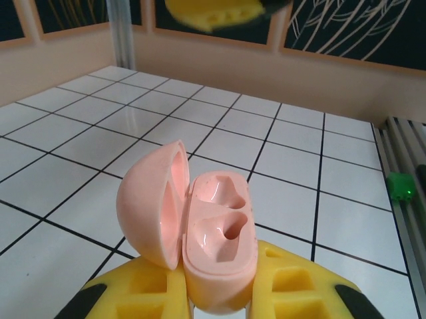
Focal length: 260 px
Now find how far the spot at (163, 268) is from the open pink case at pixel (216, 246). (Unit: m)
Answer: About 0.016 m apart.
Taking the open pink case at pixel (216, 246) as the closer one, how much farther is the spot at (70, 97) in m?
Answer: Approximately 0.490 m.
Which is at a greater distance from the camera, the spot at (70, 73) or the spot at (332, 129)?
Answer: Looks like the spot at (70, 73).
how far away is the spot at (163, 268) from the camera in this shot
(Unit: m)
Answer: 0.069 m.
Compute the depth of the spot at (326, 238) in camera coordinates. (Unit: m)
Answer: It's about 0.313 m away.
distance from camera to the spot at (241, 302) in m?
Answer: The camera is 0.068 m from the spot at (241, 302).
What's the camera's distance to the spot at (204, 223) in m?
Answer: Approximately 0.078 m.
